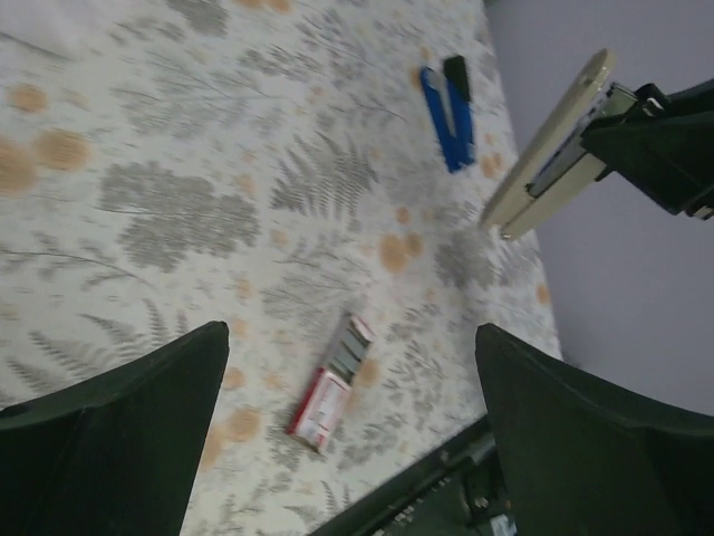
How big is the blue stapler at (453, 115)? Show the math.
Physical size ≈ 13.0 cm
Edges: (442, 71), (466, 165)
Size in the image = sqrt((466 - 442)^2 + (165 - 71)^2) = 97 px
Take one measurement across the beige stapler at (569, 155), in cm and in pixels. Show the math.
Physical size ≈ 5.5 cm
Edges: (538, 133), (599, 176)
Size in the image = sqrt((599 - 538)^2 + (176 - 133)^2) = 75 px
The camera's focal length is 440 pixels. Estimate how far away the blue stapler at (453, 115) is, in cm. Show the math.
Distance = focal length * physical size / size in the image = 440 * 13.0 / 97 = 59.0 cm
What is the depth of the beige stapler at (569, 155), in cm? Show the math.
Distance = focal length * physical size / size in the image = 440 * 5.5 / 75 = 32.3 cm
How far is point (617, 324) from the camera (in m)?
0.751
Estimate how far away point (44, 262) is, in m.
0.288
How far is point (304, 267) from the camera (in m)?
0.428
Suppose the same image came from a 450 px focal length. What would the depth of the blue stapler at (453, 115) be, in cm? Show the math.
Distance = focal length * physical size / size in the image = 450 * 13.0 / 97 = 60.3 cm
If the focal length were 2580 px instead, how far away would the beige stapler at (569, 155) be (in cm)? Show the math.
Distance = focal length * physical size / size in the image = 2580 * 5.5 / 75 = 189.2 cm
